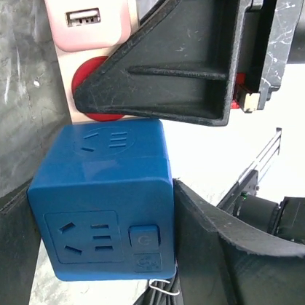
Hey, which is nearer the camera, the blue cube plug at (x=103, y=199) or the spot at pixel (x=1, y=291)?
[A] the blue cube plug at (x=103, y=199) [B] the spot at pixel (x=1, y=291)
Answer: [B]
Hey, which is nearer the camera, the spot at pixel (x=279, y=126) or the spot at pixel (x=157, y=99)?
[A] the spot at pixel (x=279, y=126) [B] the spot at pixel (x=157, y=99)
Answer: [B]
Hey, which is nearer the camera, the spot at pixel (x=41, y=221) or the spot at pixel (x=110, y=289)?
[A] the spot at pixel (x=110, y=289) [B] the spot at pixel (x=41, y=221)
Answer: [B]
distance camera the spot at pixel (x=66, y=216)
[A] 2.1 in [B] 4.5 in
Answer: [B]
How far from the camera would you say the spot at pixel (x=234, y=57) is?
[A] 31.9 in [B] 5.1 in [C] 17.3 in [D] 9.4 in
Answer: [B]
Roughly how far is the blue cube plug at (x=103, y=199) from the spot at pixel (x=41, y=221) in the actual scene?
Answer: 1.1 in
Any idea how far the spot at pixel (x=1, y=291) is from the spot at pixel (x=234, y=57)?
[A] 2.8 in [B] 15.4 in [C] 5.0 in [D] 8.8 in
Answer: [C]
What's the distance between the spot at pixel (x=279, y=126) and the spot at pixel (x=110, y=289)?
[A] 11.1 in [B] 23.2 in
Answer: [B]
